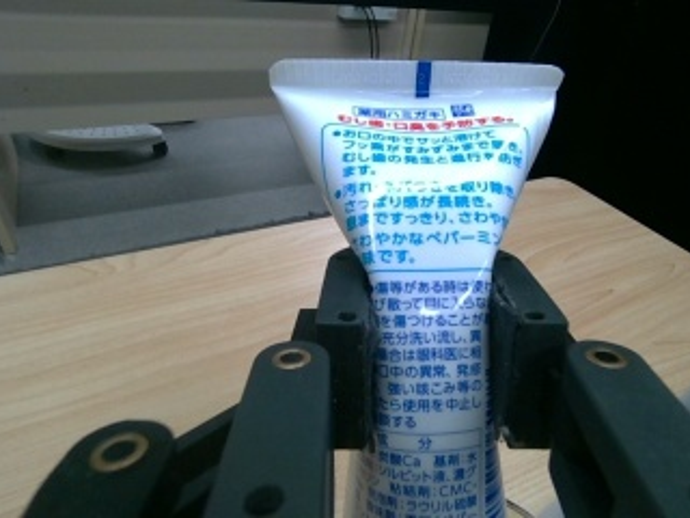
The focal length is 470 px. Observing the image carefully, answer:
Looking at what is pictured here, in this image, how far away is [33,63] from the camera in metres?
1.030

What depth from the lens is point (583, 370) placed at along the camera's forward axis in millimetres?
67

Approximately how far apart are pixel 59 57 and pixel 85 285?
95.1cm

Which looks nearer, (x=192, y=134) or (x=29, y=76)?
(x=29, y=76)

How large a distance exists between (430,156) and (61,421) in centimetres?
25.2

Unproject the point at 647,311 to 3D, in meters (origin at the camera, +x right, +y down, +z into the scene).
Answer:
(0.247, 0.043, 0.366)

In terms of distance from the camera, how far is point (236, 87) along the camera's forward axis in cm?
124.8

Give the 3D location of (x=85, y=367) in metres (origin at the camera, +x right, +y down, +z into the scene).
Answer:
(-0.150, 0.063, 0.279)

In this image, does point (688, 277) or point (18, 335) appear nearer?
point (18, 335)

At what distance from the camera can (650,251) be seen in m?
0.440

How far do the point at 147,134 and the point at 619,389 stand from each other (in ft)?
5.767

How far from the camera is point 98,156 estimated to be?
5.392 ft

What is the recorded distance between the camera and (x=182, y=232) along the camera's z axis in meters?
1.341

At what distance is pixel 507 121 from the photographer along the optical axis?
92 millimetres

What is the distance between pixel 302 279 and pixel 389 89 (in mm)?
273

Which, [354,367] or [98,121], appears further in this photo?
[98,121]

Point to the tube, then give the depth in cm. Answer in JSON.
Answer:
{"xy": [421, 206], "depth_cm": 8.8}

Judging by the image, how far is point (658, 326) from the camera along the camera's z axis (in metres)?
0.352
